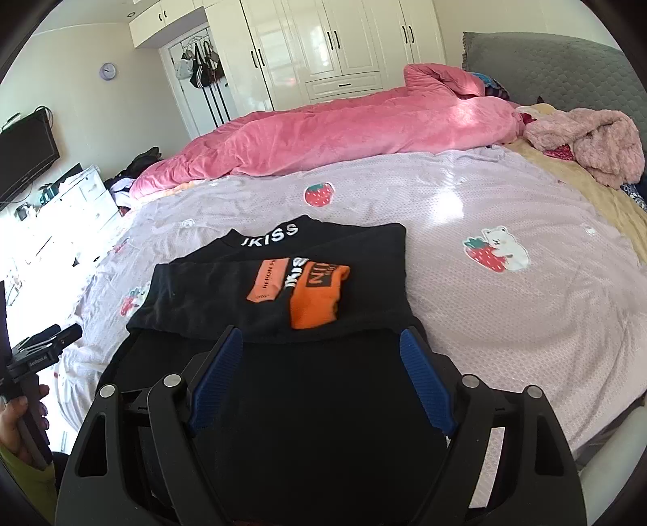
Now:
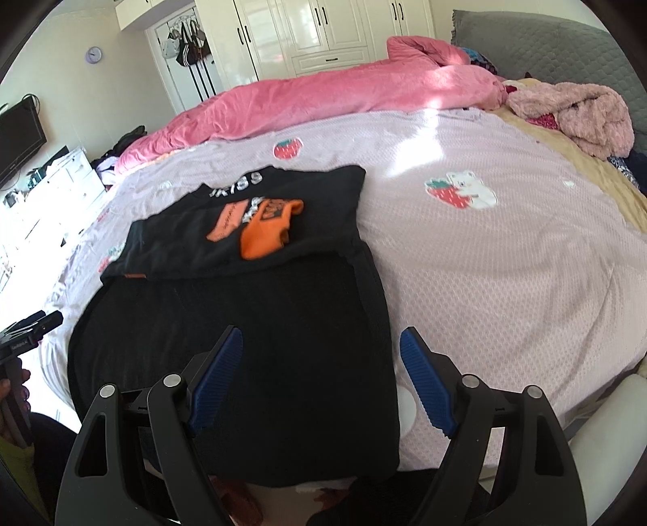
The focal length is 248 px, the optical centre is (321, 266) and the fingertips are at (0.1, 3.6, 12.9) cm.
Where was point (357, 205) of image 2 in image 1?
[405, 274]
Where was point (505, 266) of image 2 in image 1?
[538, 334]
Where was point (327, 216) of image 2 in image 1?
[375, 286]
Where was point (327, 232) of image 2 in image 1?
[380, 306]
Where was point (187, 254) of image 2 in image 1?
[229, 318]
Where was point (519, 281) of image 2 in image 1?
[550, 350]
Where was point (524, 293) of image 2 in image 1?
[553, 360]
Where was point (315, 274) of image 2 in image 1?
[371, 352]
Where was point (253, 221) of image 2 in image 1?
[299, 287]
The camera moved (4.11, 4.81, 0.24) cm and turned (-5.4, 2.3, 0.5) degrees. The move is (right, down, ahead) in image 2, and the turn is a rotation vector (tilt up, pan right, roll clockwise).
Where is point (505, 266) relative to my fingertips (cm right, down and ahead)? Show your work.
In image 1: (538, 334)
Lens distortion: too large to triangulate
Depth by eye ≈ 17.7 cm
Right of the camera ≈ 16.3 cm
Down from the camera ≈ 0.0 cm
Offset = (right, down, depth) - fingertips = (16.3, 0.0, 17.7) - (0.1, 3.6, 12.9) = (16.2, -3.6, 4.8) cm
Would the fingertips close on that exact spot? no
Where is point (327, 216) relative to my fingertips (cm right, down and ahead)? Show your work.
In image 1: (375, 286)
Lens distortion: small
With the camera's turn undone = (375, 286) rotated by (5.4, -2.3, -0.5) degrees = (365, 262)
Shift in y = 262 - 216 = 46 px
Pixels from centre = 262 - 266 = -4 px
Depth = (focal length * move down - pixels from centre * move ahead) / shift = (248 * 4.81 - (-4) * 0.24) / 46 = (1192.88 - (-0.96)) / 46 = 1193.84 / 46 = 26.0 cm
Right of the camera = (x - centre x) * depth / focal length = (327 - 321) * 26.0 / 248 = 0.6 cm
Down from the camera = (y - centre y) * depth / focal length = (216 - 266) * 26.0 / 248 = -5.2 cm
Offset = (right, down, depth) - fingertips = (0.6, -5.2, 26.0) - (0.1, 3.6, 12.9) = (0.5, -8.8, 13.1) cm
Would the fingertips close on that exact spot? no
